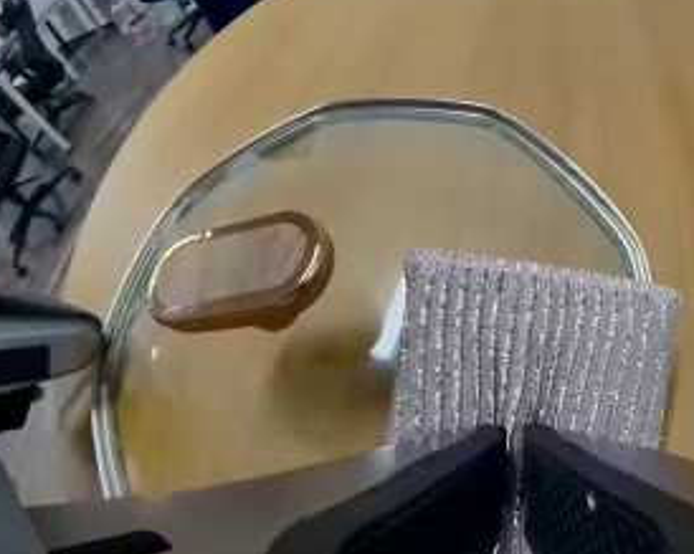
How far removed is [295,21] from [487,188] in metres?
0.326

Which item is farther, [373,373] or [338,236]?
[338,236]

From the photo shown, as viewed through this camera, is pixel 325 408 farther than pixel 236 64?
No

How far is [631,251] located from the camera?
0.134 meters

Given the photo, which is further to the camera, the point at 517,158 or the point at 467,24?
the point at 467,24

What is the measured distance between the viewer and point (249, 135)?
0.298 metres

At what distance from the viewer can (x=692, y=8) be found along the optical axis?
188mm

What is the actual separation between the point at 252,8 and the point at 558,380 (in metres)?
0.547

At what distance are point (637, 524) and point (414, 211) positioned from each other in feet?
0.565

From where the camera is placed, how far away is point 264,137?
0.886 feet

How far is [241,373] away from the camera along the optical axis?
203 millimetres

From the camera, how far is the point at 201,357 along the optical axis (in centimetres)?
22.0

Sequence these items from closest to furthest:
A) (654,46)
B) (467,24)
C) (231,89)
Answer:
1. (654,46)
2. (467,24)
3. (231,89)

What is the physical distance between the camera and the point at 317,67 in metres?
0.313

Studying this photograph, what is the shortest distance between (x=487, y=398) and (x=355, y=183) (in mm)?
151

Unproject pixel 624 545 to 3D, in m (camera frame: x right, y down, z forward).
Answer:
(0.048, 0.056, 0.053)

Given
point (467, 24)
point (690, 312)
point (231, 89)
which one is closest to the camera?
point (690, 312)

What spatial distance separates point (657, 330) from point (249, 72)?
0.388m

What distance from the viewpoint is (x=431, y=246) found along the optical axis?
18.6 centimetres

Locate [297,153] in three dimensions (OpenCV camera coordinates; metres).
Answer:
(-0.036, -0.081, 0.262)

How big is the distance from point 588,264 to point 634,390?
0.222ft

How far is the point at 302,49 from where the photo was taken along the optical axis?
1.117 feet

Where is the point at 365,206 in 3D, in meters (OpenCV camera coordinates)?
(0.009, -0.039, 0.216)
